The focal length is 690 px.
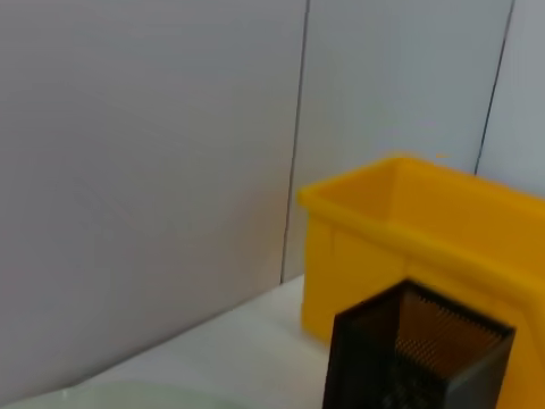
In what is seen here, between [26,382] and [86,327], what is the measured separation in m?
0.049

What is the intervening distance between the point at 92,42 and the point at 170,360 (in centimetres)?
23.4

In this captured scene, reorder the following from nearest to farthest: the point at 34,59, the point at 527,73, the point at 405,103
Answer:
the point at 34,59, the point at 405,103, the point at 527,73

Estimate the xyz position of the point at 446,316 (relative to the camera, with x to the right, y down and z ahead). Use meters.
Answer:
(0.101, 0.065, 0.401)

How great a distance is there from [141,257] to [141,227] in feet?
0.075

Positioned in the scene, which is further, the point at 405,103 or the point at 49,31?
the point at 405,103

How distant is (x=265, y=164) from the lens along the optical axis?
54.3cm

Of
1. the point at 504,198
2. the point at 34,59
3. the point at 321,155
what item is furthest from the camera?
the point at 321,155

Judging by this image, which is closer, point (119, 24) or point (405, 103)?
point (119, 24)

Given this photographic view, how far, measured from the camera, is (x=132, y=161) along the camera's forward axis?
0.441m

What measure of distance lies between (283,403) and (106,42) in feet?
0.852

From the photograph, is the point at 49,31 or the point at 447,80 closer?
the point at 49,31

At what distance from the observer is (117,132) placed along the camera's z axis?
16.70 inches

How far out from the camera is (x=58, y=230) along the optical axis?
416 millimetres

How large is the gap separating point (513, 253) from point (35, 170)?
354mm

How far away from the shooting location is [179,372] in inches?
19.38

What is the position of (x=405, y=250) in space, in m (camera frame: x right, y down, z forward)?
(0.087, 0.030, 0.450)

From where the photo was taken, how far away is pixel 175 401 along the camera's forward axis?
38.1cm

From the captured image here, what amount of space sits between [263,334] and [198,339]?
5.2cm

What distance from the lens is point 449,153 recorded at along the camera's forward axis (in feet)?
2.731

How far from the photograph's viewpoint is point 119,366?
49.0cm

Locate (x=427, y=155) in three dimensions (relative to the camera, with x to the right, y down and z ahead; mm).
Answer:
(175, -56, 780)

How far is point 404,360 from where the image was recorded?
13.37 inches
